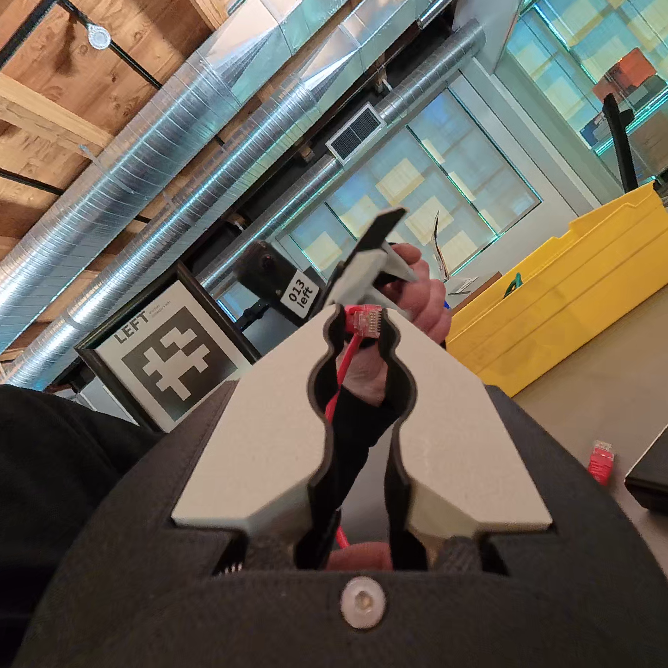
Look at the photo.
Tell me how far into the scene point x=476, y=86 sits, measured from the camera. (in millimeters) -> 4814 mm
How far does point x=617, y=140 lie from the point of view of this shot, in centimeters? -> 119 cm
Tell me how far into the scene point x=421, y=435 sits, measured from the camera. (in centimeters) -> 8 cm
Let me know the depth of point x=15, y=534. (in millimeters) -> 285 mm
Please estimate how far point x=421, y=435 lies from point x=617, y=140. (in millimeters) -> 1596 mm
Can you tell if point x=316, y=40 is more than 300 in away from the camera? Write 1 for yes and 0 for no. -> 0
